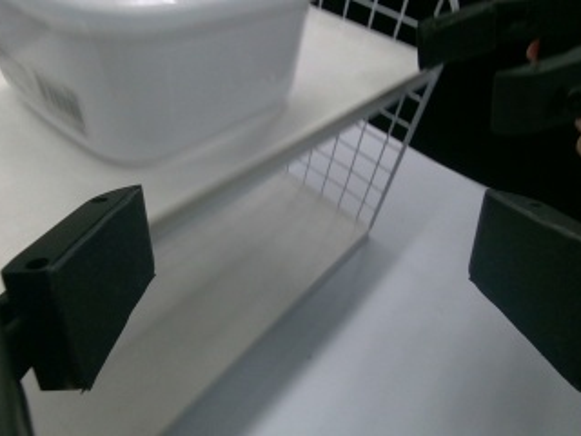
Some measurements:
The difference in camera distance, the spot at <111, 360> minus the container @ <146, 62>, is 14.9cm.
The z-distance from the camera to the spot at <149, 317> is 31.3cm.
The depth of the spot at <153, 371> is 28.4cm.
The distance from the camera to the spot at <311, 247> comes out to 38.9cm.
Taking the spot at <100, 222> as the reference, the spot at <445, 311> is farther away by 30.3cm.
